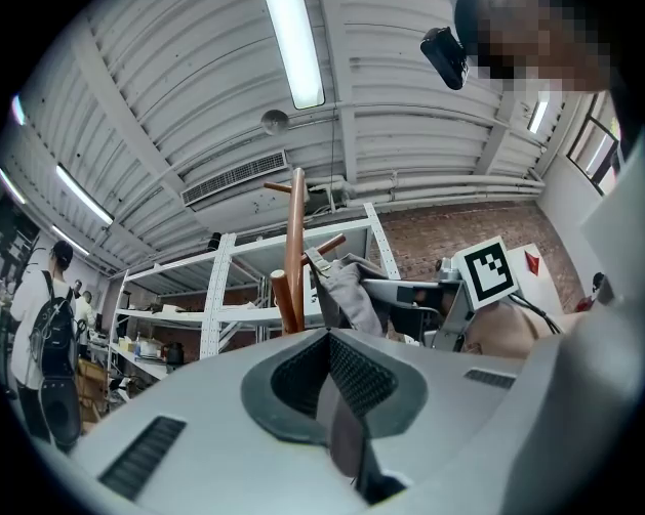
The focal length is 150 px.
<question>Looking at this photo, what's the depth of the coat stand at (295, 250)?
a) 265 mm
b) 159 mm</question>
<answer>a</answer>
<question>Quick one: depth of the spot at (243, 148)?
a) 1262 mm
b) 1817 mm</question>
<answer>a</answer>
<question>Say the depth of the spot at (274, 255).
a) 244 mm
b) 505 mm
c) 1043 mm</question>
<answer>c</answer>
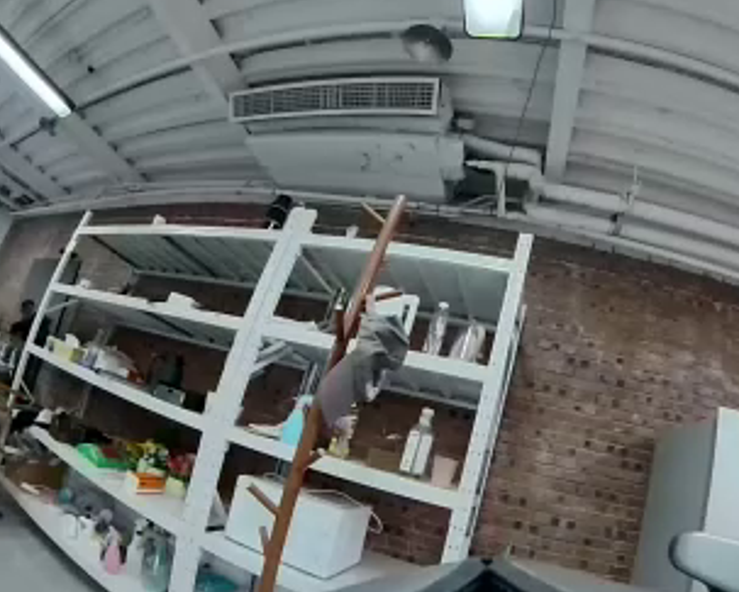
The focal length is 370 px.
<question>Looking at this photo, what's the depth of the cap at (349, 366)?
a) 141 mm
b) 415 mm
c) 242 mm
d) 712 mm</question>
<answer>d</answer>
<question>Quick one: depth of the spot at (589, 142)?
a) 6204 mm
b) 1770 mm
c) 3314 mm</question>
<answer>b</answer>
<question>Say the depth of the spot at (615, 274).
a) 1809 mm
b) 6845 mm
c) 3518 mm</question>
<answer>a</answer>
